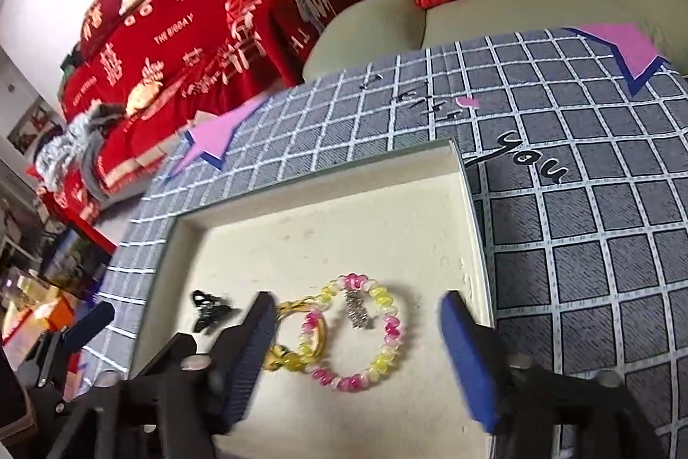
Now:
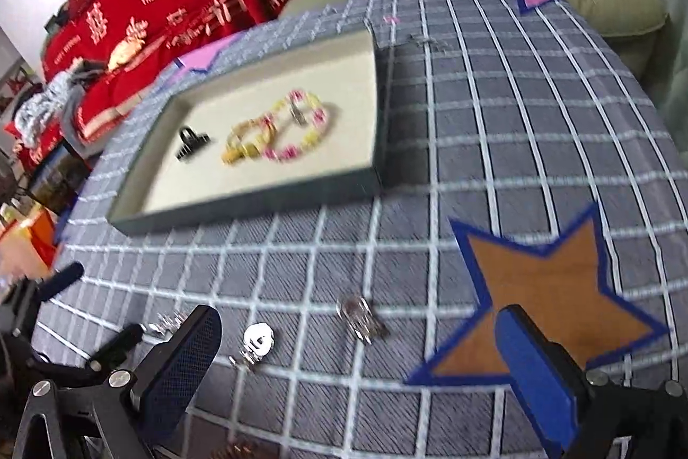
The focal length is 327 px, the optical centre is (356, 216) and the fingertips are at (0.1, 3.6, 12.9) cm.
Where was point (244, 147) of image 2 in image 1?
[283, 354]
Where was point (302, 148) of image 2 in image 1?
[372, 377]
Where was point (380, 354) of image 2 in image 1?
out of view
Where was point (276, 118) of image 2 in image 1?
[326, 309]
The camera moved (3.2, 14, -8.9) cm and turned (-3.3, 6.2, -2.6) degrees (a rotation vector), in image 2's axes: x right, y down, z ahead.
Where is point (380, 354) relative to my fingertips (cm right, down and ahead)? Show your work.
In image 1: out of view, so can't triangulate
Depth by eye ≈ 17.1 cm
Right of the camera ≈ 1.3 cm
Down from the camera ≈ 7.7 cm
From the fingertips = (right, down, depth) − fingertips = (1.3, 7.7, 17.1) − (0.1, 3.6, 12.9) = (1.2, 4.1, 4.2) cm
Between the fingers? no
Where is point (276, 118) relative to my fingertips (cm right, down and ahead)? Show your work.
In image 1: (326, 309)
Lens distortion: small
Without the rotation = (326, 309) rotated by (3.3, -6.2, 2.6) degrees = (287, 288)
Disparity in y = 288 − 118 = 170 px
Pixels from centre = 288 − 216 = 72 px
Depth = (focal length × move down − pixels from centre × move ahead) ÷ disparity = (327 × 14 − 72 × (-8.9)) ÷ 170 = (4578 − (-640.8)) ÷ 170 = 5218.8 ÷ 170 = 30.7 cm
Right of the camera ≈ -7.9 cm
Down from the camera ≈ -9.7 cm
From the fingertips = (right, down, depth) − fingertips = (-7.9, -9.7, 30.7) − (0.1, 3.6, 12.9) = (-8.0, -13.3, 17.8) cm
Between the fingers? no
